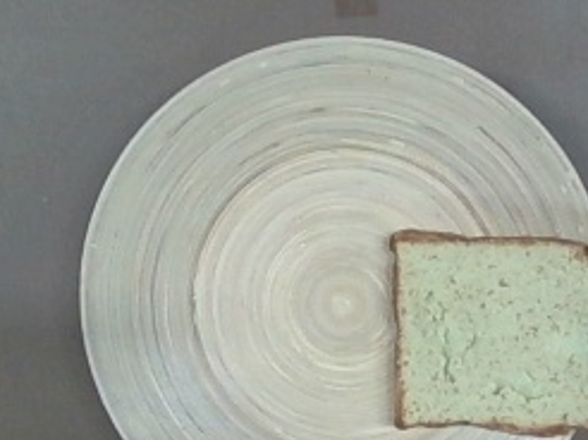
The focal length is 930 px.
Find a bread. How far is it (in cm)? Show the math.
Position in the image: (522, 328)
Edges: (512, 430), (522, 237)
Apparent span = √((522 − 512)² + (430 − 237)²) = 193 px
Actual span ≈ 10.9 cm
Distance from the camera = focal length × actual span / apparent span = 930 × 10.9 / 193 = 52.5 cm
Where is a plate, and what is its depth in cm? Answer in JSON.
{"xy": [235, 273], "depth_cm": 55.3}
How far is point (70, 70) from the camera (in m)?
0.54
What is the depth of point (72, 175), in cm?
55.5
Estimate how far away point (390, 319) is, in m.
0.56
